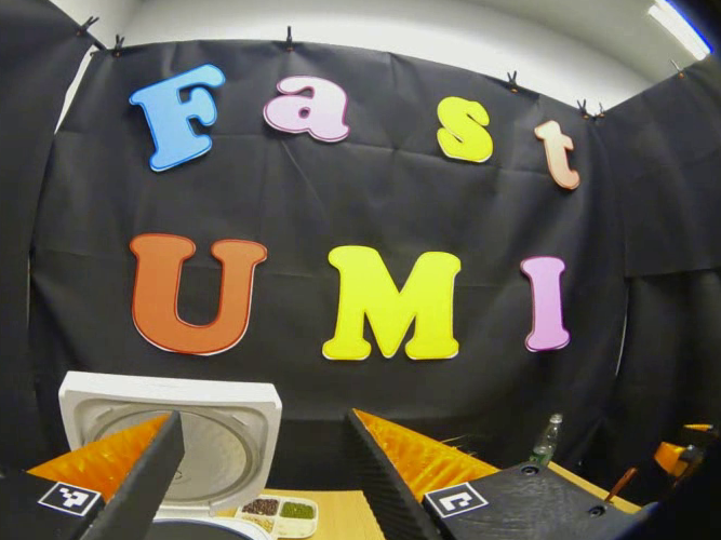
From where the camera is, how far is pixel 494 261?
833 mm

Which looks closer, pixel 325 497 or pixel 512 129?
pixel 325 497

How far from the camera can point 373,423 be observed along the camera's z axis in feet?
0.45

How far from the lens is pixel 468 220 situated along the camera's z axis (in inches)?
33.01

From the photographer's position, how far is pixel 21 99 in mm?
414

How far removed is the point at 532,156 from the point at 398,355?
75.4 centimetres

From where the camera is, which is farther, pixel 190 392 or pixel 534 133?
pixel 534 133

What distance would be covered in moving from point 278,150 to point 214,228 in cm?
26.0

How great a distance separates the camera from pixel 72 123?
59.4cm

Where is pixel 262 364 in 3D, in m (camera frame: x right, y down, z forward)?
(-0.203, 0.232, 0.691)

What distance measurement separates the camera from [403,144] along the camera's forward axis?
0.82m

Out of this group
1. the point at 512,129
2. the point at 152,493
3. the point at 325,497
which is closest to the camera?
the point at 152,493

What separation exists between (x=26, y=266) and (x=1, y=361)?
26.8 cm

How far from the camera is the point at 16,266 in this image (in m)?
0.48

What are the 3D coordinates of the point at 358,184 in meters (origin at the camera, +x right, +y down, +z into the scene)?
(0.001, -0.227, 0.787)

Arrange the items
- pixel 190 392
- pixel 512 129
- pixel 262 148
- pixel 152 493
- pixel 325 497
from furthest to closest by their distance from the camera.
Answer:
pixel 512 129, pixel 262 148, pixel 325 497, pixel 190 392, pixel 152 493

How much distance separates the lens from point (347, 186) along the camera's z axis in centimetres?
78.1

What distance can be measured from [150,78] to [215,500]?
42.89 inches

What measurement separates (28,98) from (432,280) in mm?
1136

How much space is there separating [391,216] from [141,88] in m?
0.79

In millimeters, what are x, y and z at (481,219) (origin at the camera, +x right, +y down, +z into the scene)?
(318, -142, 847)

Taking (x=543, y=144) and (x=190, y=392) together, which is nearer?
(x=190, y=392)

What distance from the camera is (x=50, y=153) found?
561 millimetres
